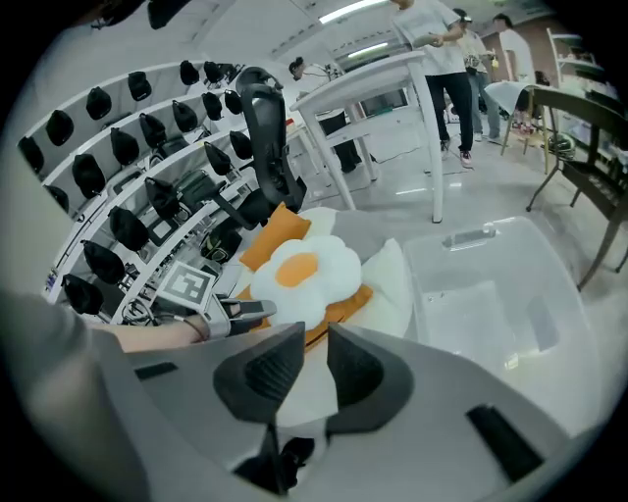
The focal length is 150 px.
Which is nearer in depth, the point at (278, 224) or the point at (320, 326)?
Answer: The point at (320, 326)
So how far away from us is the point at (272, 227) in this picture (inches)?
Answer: 25.9 in
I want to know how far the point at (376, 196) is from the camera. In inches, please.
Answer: 45.1 in
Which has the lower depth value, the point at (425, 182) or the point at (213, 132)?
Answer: The point at (425, 182)
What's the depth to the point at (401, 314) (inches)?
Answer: 11.5 in
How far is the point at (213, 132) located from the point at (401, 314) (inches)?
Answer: 86.2 in
